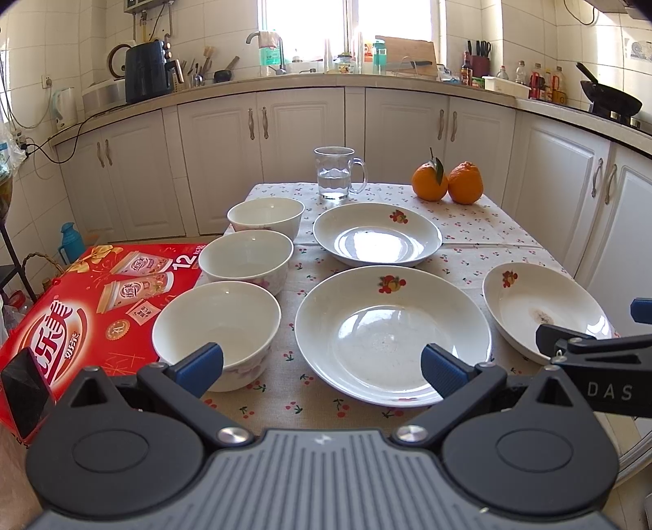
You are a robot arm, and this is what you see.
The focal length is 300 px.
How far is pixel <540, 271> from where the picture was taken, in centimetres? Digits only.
33.2

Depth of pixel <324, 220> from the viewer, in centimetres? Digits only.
44.8

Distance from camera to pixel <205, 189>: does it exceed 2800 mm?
nope

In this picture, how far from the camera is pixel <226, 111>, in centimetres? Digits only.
112.6

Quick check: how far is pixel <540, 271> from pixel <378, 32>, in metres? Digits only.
1.738

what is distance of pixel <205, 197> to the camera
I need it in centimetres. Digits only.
135.5

